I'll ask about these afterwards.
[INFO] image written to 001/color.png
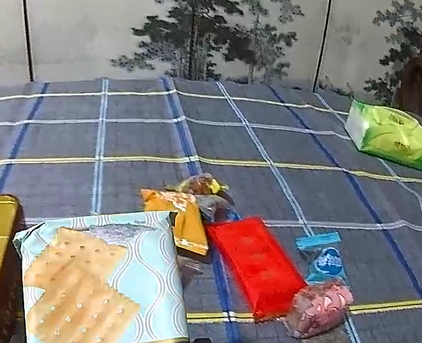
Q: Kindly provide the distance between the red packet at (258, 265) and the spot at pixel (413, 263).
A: 19.2 centimetres
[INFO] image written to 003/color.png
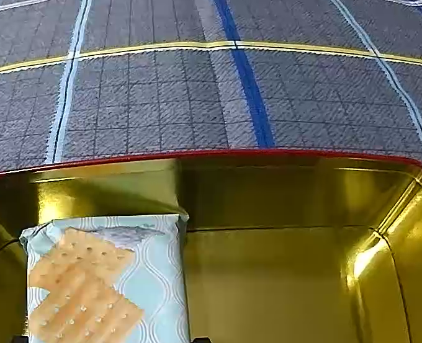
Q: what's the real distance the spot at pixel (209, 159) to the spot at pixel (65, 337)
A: 6.8 centimetres
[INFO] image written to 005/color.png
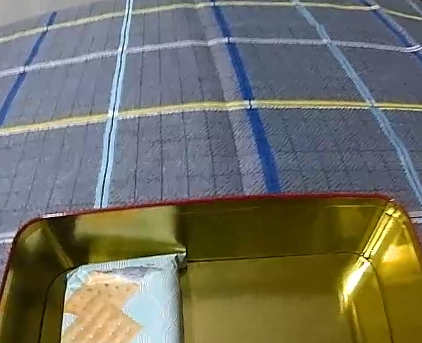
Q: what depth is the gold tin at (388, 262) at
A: 16.6 centimetres
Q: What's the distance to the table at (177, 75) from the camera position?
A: 31.8 centimetres
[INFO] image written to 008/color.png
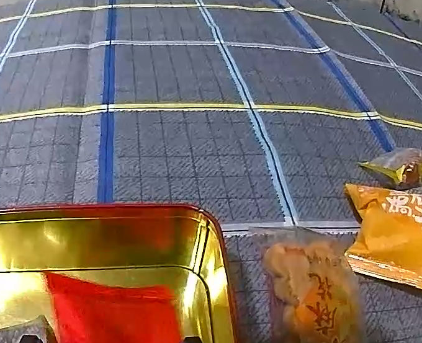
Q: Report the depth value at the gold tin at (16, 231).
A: 14.1 centimetres
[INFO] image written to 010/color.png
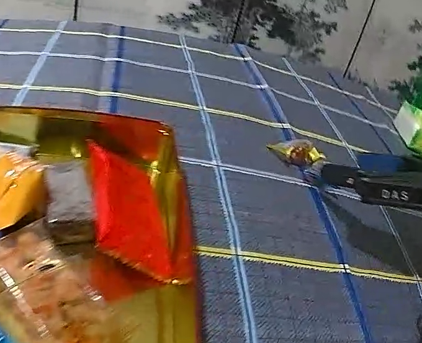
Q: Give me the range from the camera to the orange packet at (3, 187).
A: 21.3 centimetres
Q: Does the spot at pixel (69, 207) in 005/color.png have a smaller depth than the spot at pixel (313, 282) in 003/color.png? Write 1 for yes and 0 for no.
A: 0
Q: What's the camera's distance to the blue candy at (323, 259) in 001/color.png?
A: 30.5 centimetres
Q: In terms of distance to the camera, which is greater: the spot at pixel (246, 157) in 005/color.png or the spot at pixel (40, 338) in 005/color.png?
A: The spot at pixel (246, 157) in 005/color.png
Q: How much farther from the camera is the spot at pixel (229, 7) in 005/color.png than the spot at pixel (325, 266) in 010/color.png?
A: 11.8 centimetres
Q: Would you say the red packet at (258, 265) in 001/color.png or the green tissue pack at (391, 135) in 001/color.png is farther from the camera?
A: The green tissue pack
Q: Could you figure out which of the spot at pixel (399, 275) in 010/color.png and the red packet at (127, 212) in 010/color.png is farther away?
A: The spot at pixel (399, 275) in 010/color.png
